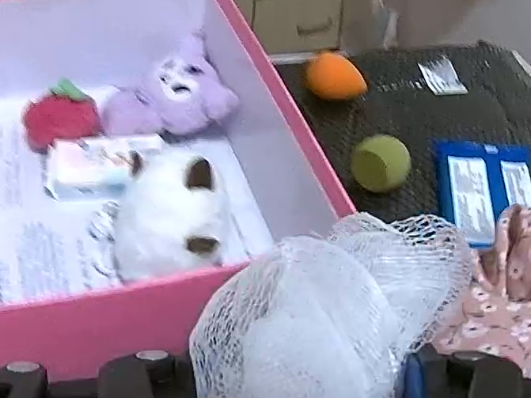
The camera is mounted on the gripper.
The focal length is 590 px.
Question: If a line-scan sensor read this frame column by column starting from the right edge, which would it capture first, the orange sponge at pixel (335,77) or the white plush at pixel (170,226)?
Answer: The orange sponge

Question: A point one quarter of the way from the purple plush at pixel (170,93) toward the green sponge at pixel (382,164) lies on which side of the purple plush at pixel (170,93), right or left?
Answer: Right

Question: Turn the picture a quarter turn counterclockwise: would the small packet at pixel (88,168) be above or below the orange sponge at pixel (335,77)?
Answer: Below

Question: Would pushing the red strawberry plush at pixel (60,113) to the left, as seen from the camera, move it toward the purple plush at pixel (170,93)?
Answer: No

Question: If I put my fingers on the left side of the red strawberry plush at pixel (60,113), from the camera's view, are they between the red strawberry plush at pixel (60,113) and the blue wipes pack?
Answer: No

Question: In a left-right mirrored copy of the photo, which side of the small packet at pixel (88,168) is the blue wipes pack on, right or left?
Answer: Left

